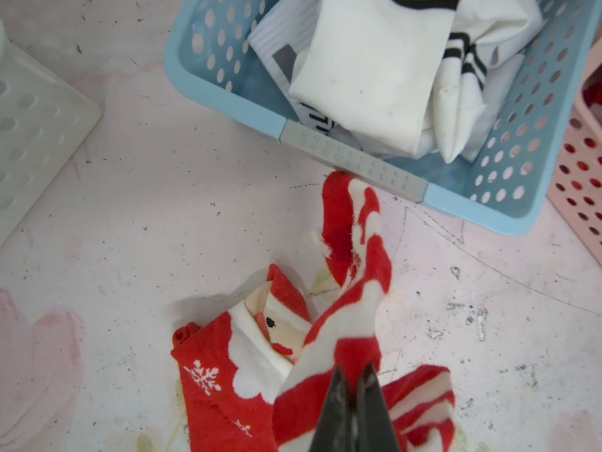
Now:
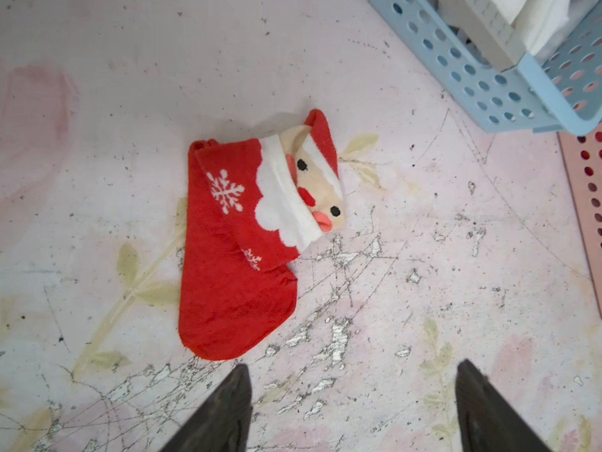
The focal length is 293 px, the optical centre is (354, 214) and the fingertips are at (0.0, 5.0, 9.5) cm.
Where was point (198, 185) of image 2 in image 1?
[186, 369]
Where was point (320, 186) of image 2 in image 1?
[292, 335]
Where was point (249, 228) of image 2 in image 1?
[232, 402]
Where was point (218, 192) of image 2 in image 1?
[198, 379]
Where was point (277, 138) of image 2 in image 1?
[243, 305]
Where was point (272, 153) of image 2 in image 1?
[241, 320]
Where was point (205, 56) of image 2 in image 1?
[171, 253]
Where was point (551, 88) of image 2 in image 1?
[469, 204]
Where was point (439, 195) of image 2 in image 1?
[422, 292]
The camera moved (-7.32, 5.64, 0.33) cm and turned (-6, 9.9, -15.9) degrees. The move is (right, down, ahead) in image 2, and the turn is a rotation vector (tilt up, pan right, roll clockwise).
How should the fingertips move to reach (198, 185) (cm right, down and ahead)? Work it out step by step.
In image 1: (186, 369)
Lens distortion: small
Without the rotation = (186, 369) rotated by (6, -9.9, 15.9) degrees = (83, 287)
Disparity in x = 83 - 198 = -115 px
Pixels from centre = 83 - 354 = -271 px
Depth = (focal length * move right - pixels from centre * move ahead) / disparity = (293 * (-7.32) - (-271) * 0.33) / (-115) = (-2144.76 - (-89.43)) / (-115) = -2055.33 / (-115) = 17.9 cm
Right of the camera: about -9.5 cm
Down from the camera: about -1.6 cm
From the fingertips = (right, down, depth) - fingertips = (-9.5, -1.6, 17.9) - (0.0, 5.0, 9.5) = (-9.5, -6.6, 8.4) cm
Is that point where the fingertips would close? no
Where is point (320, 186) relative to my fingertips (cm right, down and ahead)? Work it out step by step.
In image 1: (292, 335)
Lens distortion: small
Without the rotation = (292, 335) rotated by (6, -9.9, 15.9) degrees = (212, 278)
Disparity in x = 212 - 320 = -108 px
Pixels from centre = 212 - 354 = -142 px
Depth = (focal length * move right - pixels from centre * move ahead) / disparity = (293 * (-7.32) - (-142) * 0.33) / (-108) = (-2144.76 - (-46.86)) / (-108) = -2097.9 / (-108) = 19.4 cm
Right of the camera: about -2.2 cm
Down from the camera: about -1.7 cm
From the fingertips = (right, down, depth) - fingertips = (-2.2, -1.7, 19.4) - (0.0, 5.0, 9.5) = (-2.2, -6.7, 9.9) cm
Is that point where the fingertips would close? no
